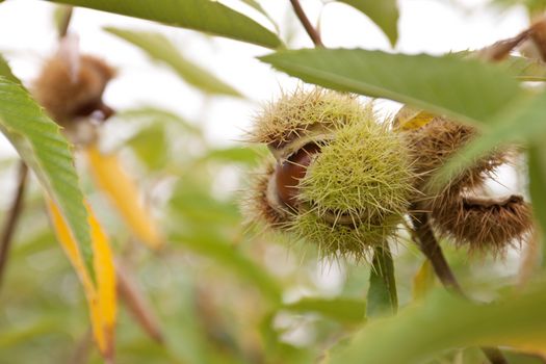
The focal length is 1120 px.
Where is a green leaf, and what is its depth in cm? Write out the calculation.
Pixel: (406, 78)
Edge pixels: (262, 57), (518, 95)
Apparent span = √((518 - 262)² + (95 - 57)²) = 259 px
True span ≈ 8.6 cm
Distance from the camera = focal length · true span / apparent span = 1120 · 8.6 / 259 = 37.2 cm
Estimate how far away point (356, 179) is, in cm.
45.3
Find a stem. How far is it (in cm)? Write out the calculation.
Pixel: (434, 252)
Edge pixels: (414, 213), (463, 295)
Apparent span = √((463 - 414)² + (295 - 213)²) = 96 px
True span ≈ 4.0 cm
Distance from the camera = focal length · true span / apparent span = 1120 · 4.0 / 96 = 46.7 cm
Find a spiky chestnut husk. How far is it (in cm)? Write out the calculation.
Pixel: (334, 175)
Edge pixels: (280, 102), (382, 243)
Apparent span = √((382 - 280)² + (243 - 102)²) = 174 px
True span ≈ 7.1 cm
Distance from the camera = focal length · true span / apparent span = 1120 · 7.1 / 174 = 45.7 cm
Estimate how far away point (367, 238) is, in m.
0.459
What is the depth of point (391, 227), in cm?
45.8
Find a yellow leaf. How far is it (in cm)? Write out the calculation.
Pixel: (102, 278)
Edge pixels: (52, 201), (110, 357)
Apparent span = √((110 - 52)² + (357 - 201)²) = 166 px
True span ≈ 8.1 cm
Distance from the camera = focal length · true span / apparent span = 1120 · 8.1 / 166 = 54.7 cm
